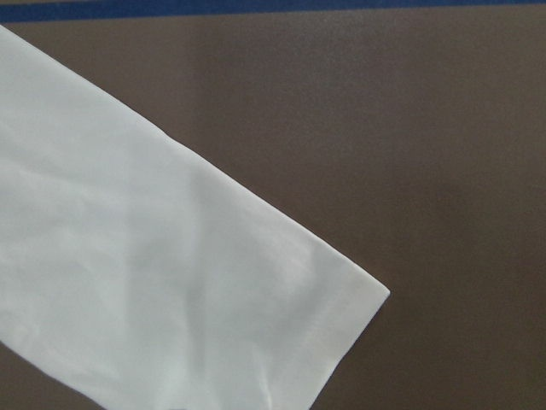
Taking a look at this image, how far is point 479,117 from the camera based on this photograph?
0.600 feet

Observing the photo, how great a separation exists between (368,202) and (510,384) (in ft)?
0.331

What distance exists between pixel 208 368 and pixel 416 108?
0.507 ft

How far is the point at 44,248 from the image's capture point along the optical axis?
0.195m

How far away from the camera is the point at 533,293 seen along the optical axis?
0.175m

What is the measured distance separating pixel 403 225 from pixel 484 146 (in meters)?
0.052

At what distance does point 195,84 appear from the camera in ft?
0.641

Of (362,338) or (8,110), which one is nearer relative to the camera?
(362,338)

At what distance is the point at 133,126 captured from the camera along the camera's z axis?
0.195 metres

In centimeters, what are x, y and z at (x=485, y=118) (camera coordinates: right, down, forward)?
(9.8, -4.0, 18.3)

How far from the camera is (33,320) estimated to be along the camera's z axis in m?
0.191

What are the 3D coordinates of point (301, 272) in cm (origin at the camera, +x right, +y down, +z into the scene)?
(1.3, 3.2, 18.3)

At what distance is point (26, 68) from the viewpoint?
0.667 feet

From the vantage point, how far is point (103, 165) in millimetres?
195

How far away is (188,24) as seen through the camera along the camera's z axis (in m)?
0.198

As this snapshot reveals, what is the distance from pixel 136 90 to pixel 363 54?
113 millimetres

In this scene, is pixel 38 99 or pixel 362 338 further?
pixel 38 99

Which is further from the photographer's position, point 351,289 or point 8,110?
point 8,110

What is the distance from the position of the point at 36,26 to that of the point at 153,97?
76 millimetres

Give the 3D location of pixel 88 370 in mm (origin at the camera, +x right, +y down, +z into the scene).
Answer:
(-88, 79, 186)

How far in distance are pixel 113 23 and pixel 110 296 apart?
0.137 m
